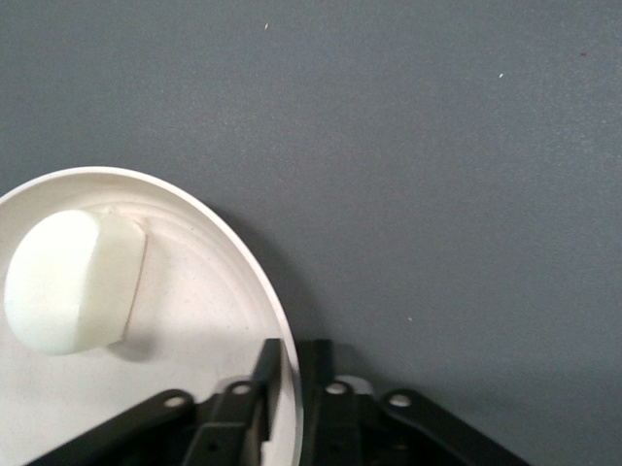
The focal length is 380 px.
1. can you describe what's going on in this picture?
a pale round dish with a smooth white lump on it sits at the lower left of a plain grey surface. a black gripper reaches in from the bottom, around the dish's rim. the rest of the surface is bare apart from a few tiny specks.
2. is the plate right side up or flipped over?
it's right side up.
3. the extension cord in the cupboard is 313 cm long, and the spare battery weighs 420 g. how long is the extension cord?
it's 313 cm long.
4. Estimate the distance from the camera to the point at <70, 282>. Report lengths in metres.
About 0.145 meters
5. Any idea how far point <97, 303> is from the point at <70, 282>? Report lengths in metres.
About 0.014 meters
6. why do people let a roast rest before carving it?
resting helps the meat hold on to its juices when you cut it.
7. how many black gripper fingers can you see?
there are two.
